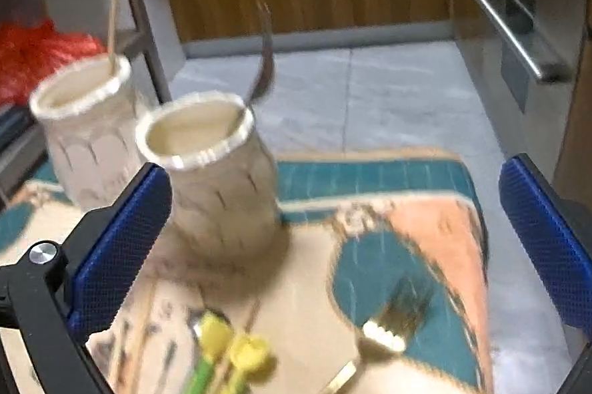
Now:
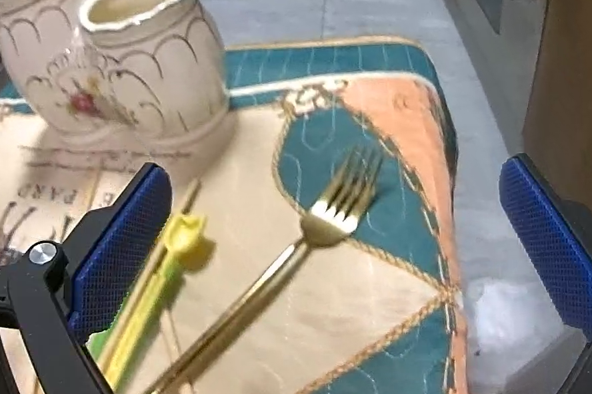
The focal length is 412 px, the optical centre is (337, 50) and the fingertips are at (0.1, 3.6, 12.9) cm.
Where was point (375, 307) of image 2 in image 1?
out of view
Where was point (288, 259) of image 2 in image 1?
[346, 374]
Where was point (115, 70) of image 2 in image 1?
[177, 199]
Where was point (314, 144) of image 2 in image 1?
[366, 266]
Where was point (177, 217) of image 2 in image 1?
[241, 335]
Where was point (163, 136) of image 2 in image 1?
[220, 253]
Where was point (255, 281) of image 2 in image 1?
[317, 393]
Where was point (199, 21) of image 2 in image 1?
[257, 152]
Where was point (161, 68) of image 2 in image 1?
[222, 197]
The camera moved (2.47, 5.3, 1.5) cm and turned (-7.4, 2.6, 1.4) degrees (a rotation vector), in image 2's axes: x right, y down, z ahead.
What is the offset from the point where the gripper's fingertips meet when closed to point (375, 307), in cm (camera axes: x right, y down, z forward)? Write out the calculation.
Match in image 1: out of view, so can't triangulate
Depth by eye ≈ 15.5 cm
Right of the camera ≈ 1.6 cm
Down from the camera ≈ 11.3 cm
Offset = (right, down, depth) - fingertips = (1.6, 11.3, 15.5) - (0.1, 3.6, 12.9) = (1.5, 7.7, 2.6) cm
If I closed now, would that point be between the fingertips? no
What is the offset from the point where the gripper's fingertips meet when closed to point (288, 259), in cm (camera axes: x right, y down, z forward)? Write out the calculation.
Match in image 1: (346, 374)
Lens distortion: too large to triangulate
Depth by eye ≈ 18.1 cm
Right of the camera ≈ -2.4 cm
Down from the camera ≈ 10.2 cm
Offset = (right, down, depth) - fingertips = (-2.4, 10.2, 18.1) - (0.1, 3.6, 12.9) = (-2.5, 6.6, 5.2) cm
If I closed now, would that point be between the fingertips? no
